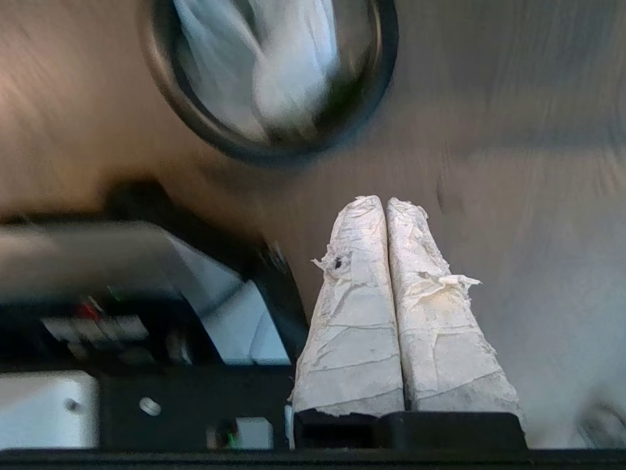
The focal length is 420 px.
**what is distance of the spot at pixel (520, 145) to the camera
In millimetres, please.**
712 mm

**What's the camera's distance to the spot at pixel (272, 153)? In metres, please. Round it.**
0.39 m

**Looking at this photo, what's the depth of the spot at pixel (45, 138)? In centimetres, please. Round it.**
74 cm

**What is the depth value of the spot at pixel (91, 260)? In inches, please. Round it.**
21 in

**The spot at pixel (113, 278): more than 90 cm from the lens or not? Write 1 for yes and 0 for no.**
0

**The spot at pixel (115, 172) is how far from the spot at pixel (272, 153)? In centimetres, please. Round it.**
49 cm

